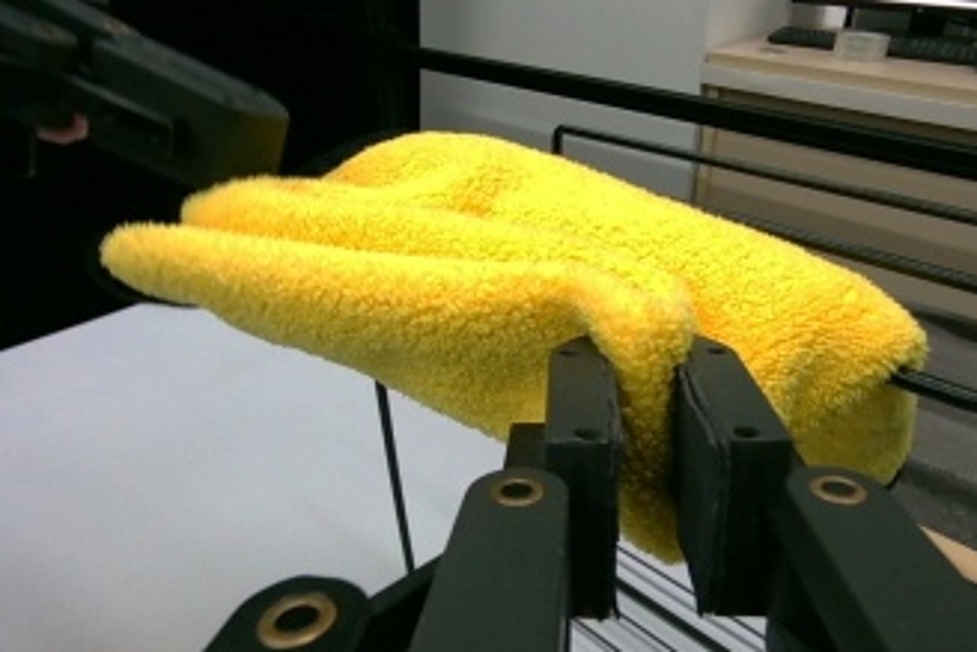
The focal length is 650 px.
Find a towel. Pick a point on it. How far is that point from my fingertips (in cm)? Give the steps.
Where the fingertips would meet: pixel (630, 394), depth ≈ 11.2 cm
Towel: pixel (546, 302), depth ≈ 10.4 cm
Ahead = object depth - fingertip depth = 10.4 - 11.2 = -0.8 cm
Right of the fingertips ≈ -1.4 cm
Down from the fingertips ≈ -1.5 cm
Distance = √(ahead² + right² + down²) = √((-0.8)² + (-1.4)² + (-1.5)²) = 2.2 cm
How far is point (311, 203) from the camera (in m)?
0.13
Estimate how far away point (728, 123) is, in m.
1.08
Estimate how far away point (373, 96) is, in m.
1.55
